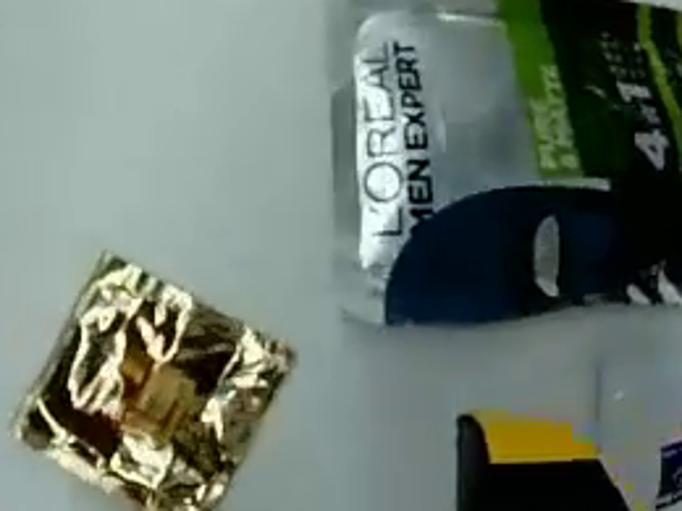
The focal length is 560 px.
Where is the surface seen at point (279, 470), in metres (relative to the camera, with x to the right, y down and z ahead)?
(-0.014, 0.059, 0.145)

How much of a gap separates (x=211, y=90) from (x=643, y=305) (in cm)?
15.7

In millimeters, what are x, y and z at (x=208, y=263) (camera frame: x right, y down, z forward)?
(-37, 2, 154)

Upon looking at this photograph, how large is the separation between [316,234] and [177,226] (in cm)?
4.0

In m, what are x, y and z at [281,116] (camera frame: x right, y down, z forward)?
(-0.017, -0.042, 0.165)

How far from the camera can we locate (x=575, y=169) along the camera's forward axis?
166 millimetres

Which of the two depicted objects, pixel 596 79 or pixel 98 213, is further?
pixel 596 79

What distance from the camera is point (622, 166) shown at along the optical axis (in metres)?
0.169

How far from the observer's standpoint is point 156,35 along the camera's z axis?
6.58 inches

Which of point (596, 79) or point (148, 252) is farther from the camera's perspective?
point (596, 79)

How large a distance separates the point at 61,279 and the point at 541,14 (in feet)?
0.606

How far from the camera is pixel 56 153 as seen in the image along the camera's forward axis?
156mm

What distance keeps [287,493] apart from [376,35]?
14.2 centimetres

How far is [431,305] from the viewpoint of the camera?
0.153 metres

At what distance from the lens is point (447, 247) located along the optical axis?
0.157 meters

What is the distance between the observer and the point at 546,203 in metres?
0.163

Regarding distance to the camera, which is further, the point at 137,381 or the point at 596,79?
the point at 596,79

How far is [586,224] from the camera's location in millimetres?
163

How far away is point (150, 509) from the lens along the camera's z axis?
13.8cm

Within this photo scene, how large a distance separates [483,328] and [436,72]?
0.080 m

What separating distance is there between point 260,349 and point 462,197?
72 millimetres
